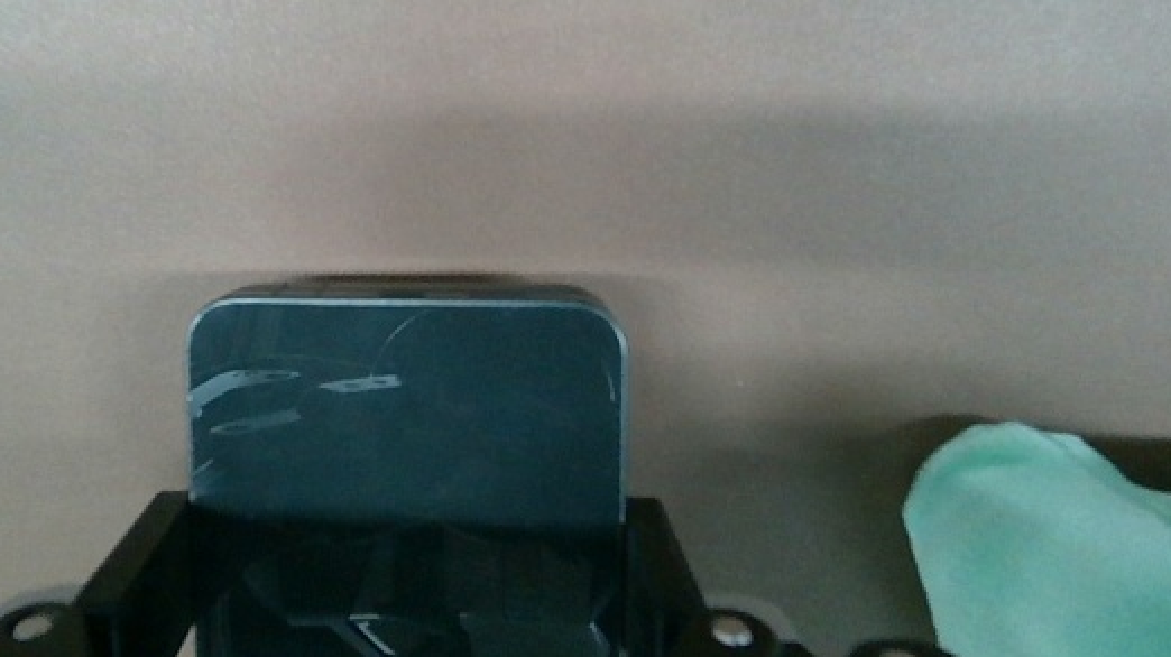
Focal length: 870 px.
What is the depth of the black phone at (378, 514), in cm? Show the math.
Physical size ≈ 7.1 cm
Edge pixels: (211, 514), (622, 514)
Size in pixels = 622 − 211 = 411 px
Depth = focal length × physical size / size in pixels = 870 × 7.1 / 411 = 15.0 cm
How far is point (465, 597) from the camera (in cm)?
14.8
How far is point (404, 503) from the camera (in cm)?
14.8
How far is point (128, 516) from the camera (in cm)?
18.2
